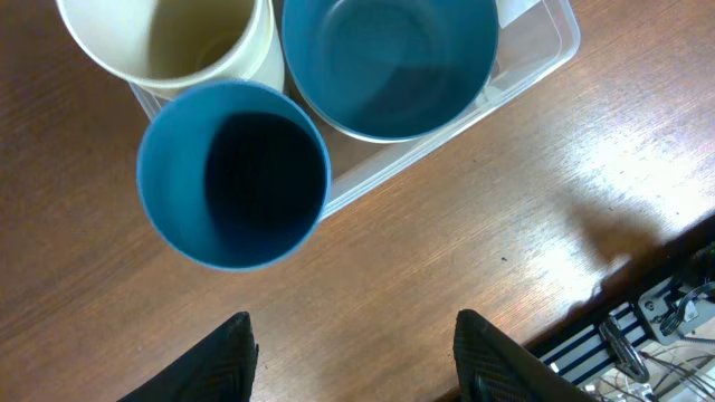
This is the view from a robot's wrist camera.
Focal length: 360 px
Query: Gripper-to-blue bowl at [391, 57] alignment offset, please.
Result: 3.1cm right and 4.4cm up
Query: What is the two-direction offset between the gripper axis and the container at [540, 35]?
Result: 16.0cm right and 6.5cm up
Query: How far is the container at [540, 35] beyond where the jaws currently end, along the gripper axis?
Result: Approximately 28.0cm
